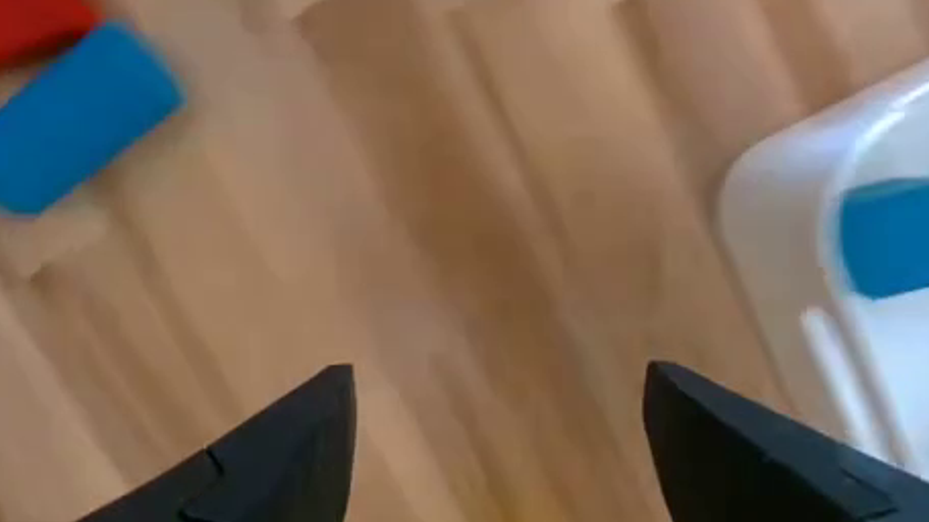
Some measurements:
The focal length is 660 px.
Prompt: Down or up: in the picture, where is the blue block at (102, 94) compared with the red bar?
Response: Down

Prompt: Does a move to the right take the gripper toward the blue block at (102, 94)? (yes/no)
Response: No

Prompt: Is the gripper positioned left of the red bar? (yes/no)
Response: No

